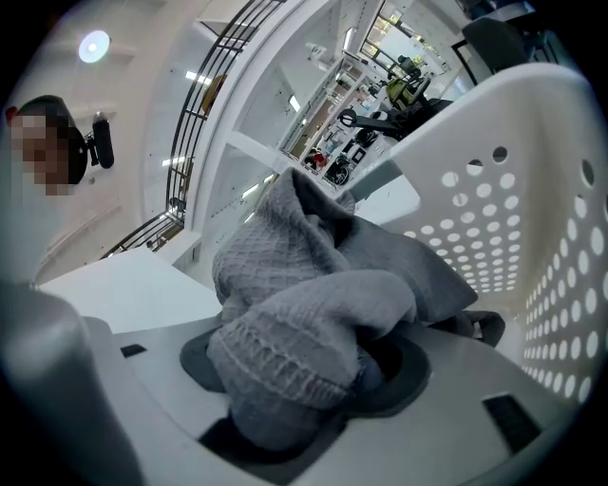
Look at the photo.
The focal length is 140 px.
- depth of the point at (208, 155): 2.1 m.
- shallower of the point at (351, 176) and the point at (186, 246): The point at (351, 176).
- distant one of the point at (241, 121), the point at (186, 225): The point at (186, 225).
